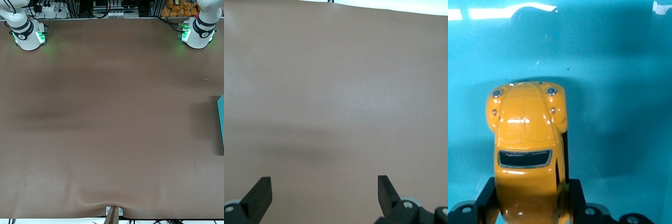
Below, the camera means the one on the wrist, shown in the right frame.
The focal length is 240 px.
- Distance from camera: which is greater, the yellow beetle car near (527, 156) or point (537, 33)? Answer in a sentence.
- Point (537, 33) is further.
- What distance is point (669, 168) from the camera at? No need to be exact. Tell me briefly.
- Depth: 7 inches.
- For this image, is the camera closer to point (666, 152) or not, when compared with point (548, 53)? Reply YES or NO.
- NO
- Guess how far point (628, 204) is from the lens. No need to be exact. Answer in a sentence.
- The camera is 8 inches from point (628, 204).
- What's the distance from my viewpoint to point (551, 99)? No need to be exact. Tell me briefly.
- Looks like 5 inches.
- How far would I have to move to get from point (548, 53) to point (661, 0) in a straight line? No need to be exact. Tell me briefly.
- 3 inches or so.
